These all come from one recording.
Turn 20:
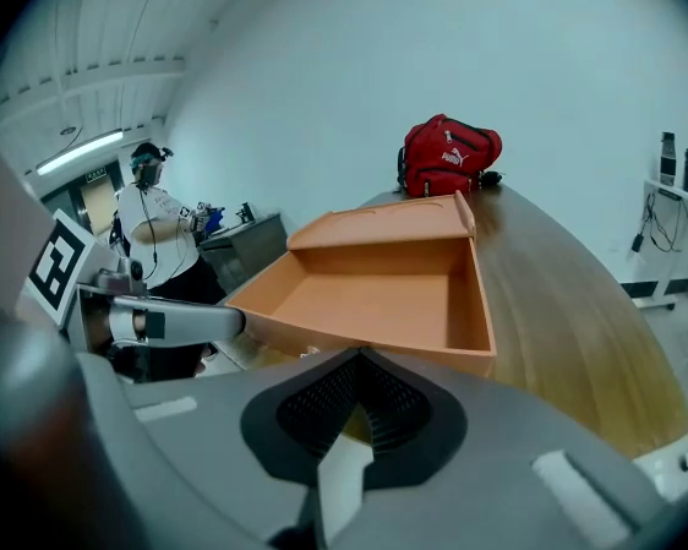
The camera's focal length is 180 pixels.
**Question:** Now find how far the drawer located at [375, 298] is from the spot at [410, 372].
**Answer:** Roughly 11.4 centimetres.

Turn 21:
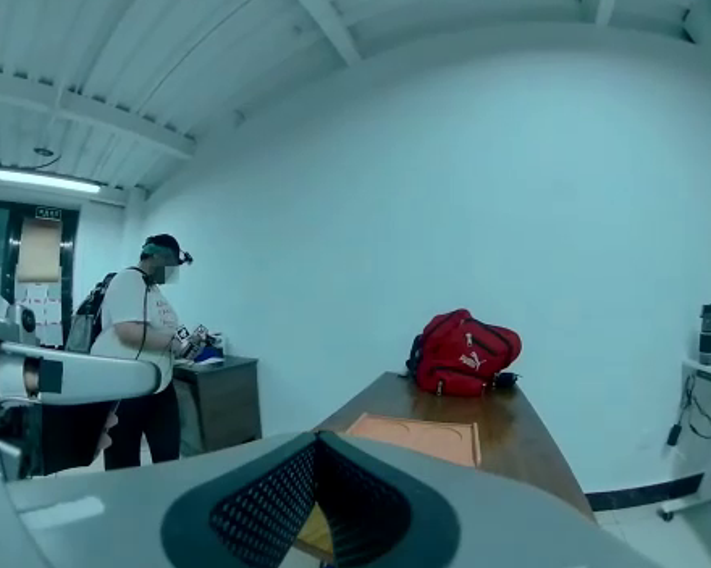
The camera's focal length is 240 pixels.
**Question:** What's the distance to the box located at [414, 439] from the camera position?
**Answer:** Roughly 39.1 centimetres.

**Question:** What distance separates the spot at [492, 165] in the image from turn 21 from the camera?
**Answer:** Roughly 106.5 centimetres.

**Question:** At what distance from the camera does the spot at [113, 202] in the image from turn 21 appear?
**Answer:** Roughly 238.9 centimetres.

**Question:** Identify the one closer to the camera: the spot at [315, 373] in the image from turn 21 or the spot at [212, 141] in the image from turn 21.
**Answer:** The spot at [315, 373] in the image from turn 21.

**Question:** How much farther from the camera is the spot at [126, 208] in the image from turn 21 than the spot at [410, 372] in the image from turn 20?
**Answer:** 241.2 centimetres.

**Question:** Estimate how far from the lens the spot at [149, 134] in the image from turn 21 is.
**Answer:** Roughly 163.6 centimetres.

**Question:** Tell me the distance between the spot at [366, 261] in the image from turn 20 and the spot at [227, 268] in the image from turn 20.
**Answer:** Roughly 154.3 centimetres.

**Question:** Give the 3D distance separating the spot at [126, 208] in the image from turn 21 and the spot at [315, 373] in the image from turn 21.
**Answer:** Roughly 350.7 centimetres.

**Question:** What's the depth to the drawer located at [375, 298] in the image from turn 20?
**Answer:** Roughly 19.6 centimetres.

